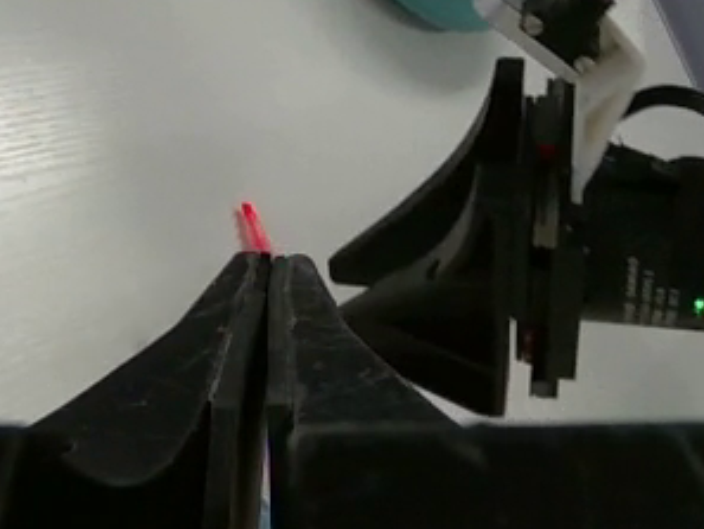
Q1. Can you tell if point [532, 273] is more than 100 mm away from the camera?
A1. Yes.

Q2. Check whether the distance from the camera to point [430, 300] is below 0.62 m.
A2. Yes.

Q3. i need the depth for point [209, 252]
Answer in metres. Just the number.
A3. 0.403

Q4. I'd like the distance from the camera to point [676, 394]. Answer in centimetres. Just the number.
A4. 61.3

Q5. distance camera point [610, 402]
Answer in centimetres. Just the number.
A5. 56.2

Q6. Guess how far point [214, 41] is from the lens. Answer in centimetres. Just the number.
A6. 43.6

